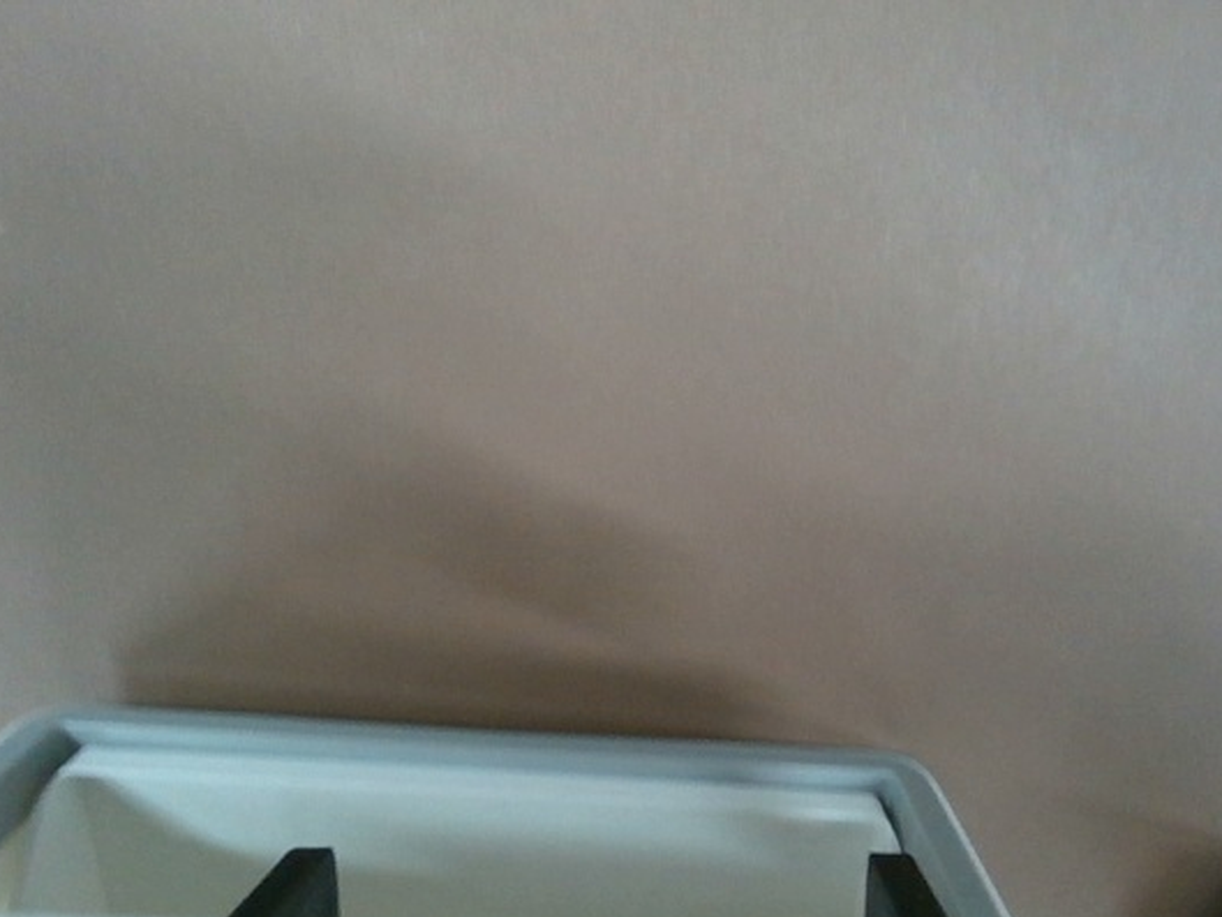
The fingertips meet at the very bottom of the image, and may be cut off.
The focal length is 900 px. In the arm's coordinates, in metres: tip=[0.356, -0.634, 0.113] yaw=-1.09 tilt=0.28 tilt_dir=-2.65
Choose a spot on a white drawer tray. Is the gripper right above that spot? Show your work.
White drawer tray: at (490, 786)
Where the gripper would land: (622, 623)
Error right in the image ≈ -0.041 m
Error up in the image ≈ -0.044 m
Image right, in the arm's axes = (cos(yaw), sin(yaw)) = (cos(-1.09), sin(-1.09)) = (0.462, -0.887)
Image up, in the arm's axes = (-sin(yaw), cos(yaw)) = (0.887, 0.462)
Move = error right × image right + error up × image up = -0.041 × (0.462, -0.887) + (-0.044) × (0.887, 0.462) = (-0.058, 0.016) m
Target = tip + move = (0.356, -0.634) + (-0.058, 0.016) = (0.298, -0.618) m
Length of the move = √((-0.058)² + 0.016²) = 0.060 m
Lined up (within 0.02 m)? 0.060 ≥ 0.02, so no
